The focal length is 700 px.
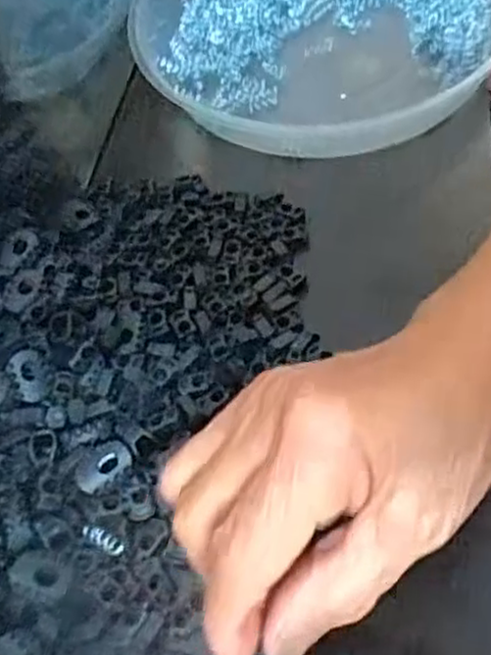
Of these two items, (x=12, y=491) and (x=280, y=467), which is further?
(x=12, y=491)

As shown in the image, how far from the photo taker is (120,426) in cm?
31.0

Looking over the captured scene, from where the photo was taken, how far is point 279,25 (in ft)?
1.432

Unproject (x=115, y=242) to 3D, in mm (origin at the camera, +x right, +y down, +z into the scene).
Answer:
(-66, -44, 368)

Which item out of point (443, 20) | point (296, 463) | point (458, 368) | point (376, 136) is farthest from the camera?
point (443, 20)

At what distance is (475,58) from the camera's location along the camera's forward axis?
390 mm

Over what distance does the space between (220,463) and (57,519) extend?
0.097m

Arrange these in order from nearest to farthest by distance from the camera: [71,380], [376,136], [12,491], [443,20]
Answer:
[12,491] < [71,380] < [376,136] < [443,20]

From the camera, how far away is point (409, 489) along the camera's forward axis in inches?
7.99

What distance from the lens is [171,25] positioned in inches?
17.57

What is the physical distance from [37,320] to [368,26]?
0.277 meters

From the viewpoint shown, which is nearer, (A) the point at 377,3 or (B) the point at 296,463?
(B) the point at 296,463

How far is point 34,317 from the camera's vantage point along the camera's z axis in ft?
1.054

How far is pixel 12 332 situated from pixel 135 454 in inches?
3.10

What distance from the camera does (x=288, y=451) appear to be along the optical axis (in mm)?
194

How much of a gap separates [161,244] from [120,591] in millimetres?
161

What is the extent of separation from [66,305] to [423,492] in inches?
7.61

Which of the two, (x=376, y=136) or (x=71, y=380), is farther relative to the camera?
(x=376, y=136)

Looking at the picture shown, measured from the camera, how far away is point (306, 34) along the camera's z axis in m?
0.431

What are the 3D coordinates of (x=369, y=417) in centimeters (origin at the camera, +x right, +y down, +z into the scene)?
(3.5, 2.5, 19.9)

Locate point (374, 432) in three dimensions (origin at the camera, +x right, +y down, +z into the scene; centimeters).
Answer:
(3.6, 2.9, 19.7)

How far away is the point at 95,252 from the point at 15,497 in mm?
125

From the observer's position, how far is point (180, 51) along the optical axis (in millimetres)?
431
